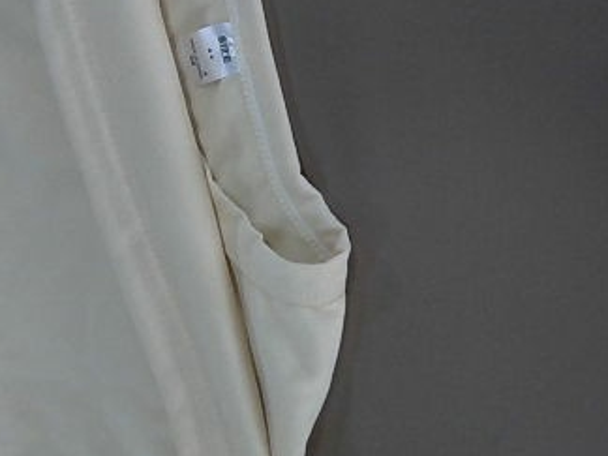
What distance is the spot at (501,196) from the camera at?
11 inches

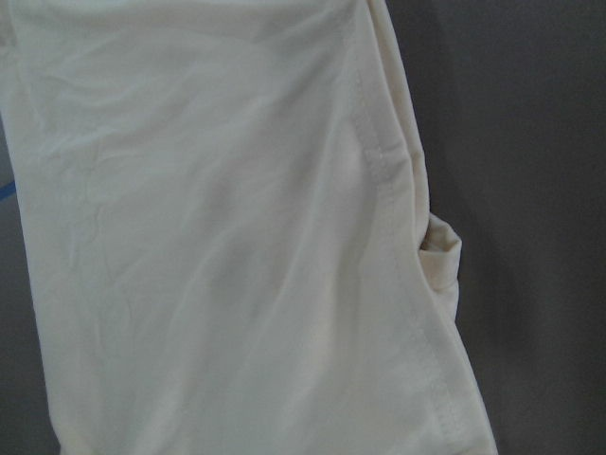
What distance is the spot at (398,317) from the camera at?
8 inches

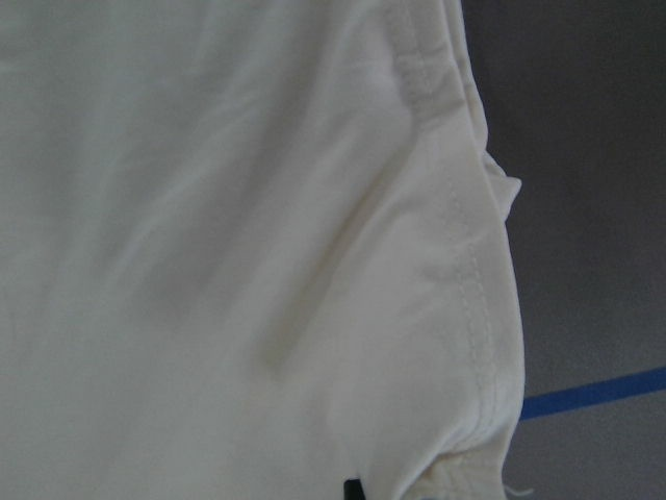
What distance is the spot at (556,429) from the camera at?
9 inches

